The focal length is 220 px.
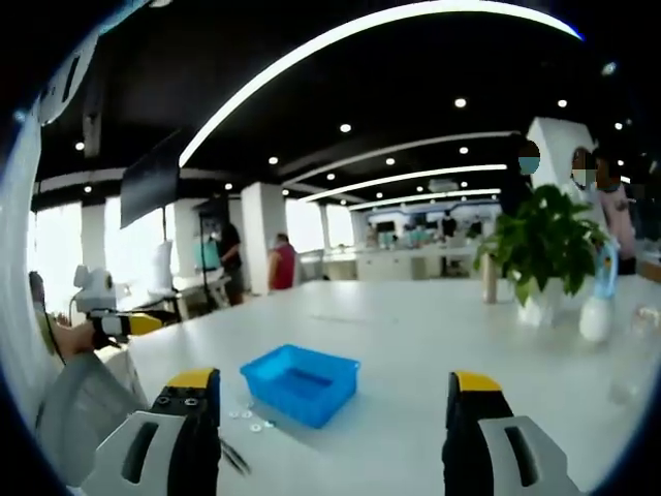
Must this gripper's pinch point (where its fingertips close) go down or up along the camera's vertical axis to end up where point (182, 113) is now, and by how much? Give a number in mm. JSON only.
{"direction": "up", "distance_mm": 1513}

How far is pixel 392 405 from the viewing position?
249mm

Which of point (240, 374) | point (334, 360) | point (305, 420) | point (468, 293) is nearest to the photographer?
point (305, 420)

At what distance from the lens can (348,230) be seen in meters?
4.07

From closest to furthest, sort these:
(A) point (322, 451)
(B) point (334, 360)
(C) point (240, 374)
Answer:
(A) point (322, 451), (B) point (334, 360), (C) point (240, 374)

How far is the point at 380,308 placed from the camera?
24.50 inches

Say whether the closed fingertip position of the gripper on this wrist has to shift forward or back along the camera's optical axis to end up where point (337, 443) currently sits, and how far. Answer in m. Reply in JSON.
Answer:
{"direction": "forward", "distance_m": 0.070}

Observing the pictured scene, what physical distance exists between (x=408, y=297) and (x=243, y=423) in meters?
0.60

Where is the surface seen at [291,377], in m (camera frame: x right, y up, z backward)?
(-0.071, -0.193, -0.338)

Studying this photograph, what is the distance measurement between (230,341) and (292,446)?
374 mm

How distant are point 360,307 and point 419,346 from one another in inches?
11.26

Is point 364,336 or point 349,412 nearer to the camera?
point 349,412

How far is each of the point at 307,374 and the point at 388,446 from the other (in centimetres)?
20.0

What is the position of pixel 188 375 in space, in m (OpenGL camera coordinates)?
(-0.069, -0.052, -0.078)

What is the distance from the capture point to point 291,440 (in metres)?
0.20

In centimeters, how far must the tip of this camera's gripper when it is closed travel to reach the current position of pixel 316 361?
24.0

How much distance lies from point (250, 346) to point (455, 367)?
0.44 m

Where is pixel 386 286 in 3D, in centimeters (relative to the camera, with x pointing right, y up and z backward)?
(20.9, -8.3, -83.3)

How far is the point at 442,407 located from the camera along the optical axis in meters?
0.22

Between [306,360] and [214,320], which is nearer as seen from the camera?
[306,360]

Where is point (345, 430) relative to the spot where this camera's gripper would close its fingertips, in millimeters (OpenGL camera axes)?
(11, -144, -91)

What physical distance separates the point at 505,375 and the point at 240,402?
42.0 cm

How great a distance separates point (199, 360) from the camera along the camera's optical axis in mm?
398

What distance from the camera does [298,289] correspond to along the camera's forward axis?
0.96m

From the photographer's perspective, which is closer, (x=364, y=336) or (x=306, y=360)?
(x=306, y=360)

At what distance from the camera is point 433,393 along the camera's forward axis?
0.830ft

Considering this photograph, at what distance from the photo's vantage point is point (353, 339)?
1.520 ft
